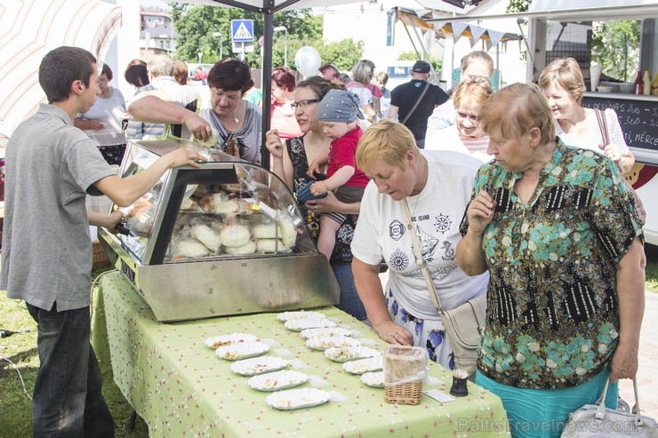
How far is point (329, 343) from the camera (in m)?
2.64
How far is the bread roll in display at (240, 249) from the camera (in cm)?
308.8
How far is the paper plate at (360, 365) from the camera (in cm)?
241.2
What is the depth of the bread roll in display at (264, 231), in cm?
315.6
